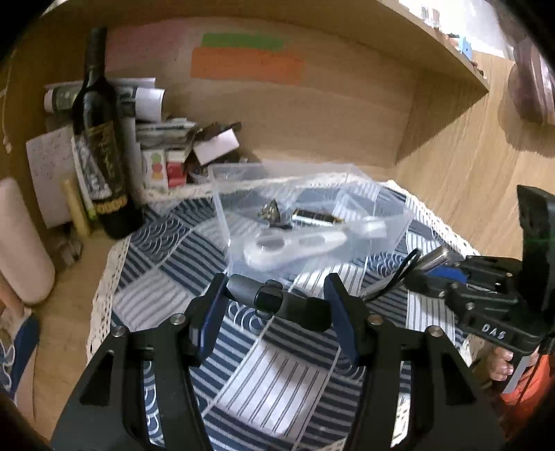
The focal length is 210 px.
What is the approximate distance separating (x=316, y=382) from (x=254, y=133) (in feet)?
1.335

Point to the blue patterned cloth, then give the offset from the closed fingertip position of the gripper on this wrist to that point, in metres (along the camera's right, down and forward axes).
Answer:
(277,374), offset (0.001, 0.092, 0.017)

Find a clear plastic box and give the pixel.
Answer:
(398, 226)

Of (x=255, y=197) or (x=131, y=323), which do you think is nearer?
(x=131, y=323)

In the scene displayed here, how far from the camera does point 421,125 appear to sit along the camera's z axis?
1.283ft

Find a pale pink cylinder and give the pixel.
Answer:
(20, 243)

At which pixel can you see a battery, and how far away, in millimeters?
(314, 215), 315 millimeters

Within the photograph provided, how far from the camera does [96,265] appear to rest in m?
0.197

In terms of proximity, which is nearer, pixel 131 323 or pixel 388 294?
pixel 131 323

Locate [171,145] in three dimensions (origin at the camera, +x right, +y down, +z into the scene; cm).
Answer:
(-15.1, -11.3, 26.4)

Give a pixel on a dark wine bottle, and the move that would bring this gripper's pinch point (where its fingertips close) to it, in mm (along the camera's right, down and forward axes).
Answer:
[101,146], offset (-196, -122, 35)

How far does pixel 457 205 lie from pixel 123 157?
0.596 metres

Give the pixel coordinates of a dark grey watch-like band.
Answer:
(273, 300)

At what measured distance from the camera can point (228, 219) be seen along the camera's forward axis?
0.306 meters

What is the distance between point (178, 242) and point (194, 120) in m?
0.239

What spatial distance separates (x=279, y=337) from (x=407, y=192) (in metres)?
0.468

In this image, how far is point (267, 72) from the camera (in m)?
0.319

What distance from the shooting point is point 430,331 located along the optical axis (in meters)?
0.061

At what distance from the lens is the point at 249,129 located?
383mm

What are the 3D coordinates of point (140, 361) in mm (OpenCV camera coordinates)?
(-55, 55, 60)

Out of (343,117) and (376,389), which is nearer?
(376,389)

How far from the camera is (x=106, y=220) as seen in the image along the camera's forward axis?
0.723 feet

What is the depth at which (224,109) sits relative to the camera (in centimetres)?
34.6
